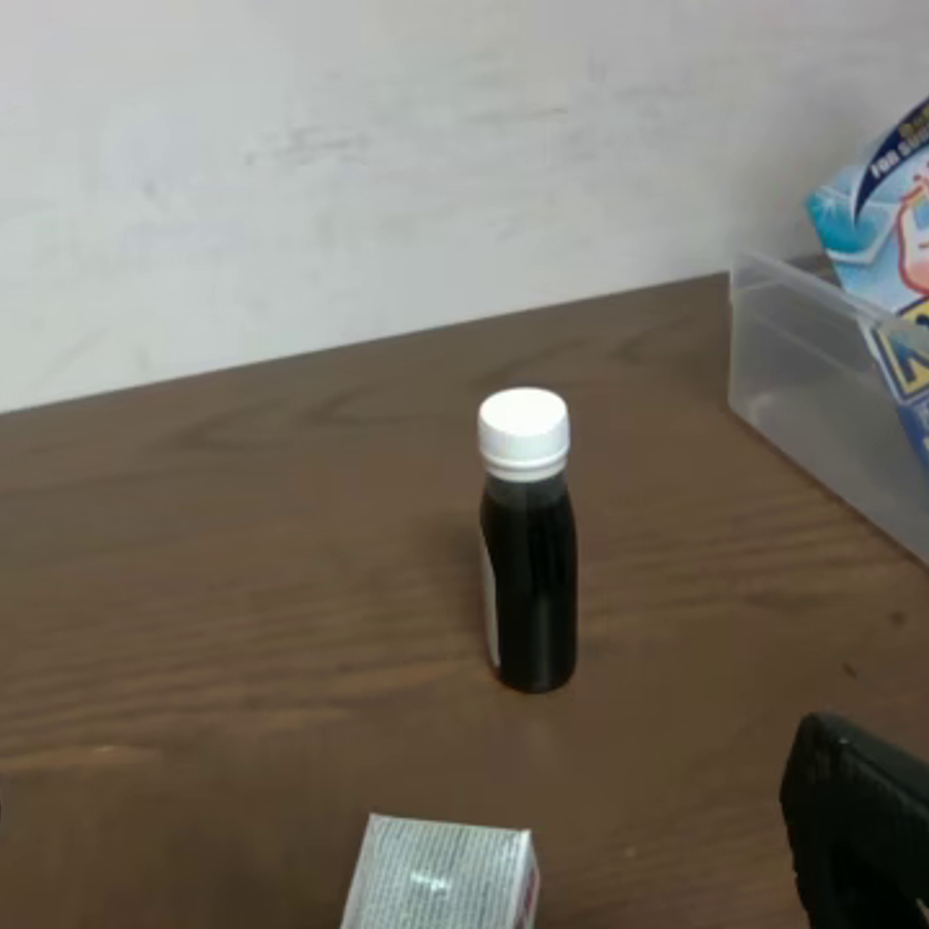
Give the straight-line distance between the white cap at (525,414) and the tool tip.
The fingertips are 19.6 centimetres from the white cap at (525,414).
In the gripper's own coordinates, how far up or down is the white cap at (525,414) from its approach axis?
The TCP, moving up or down in the gripper frame to center on the white cap at (525,414), needs to go 3.4 centimetres down.
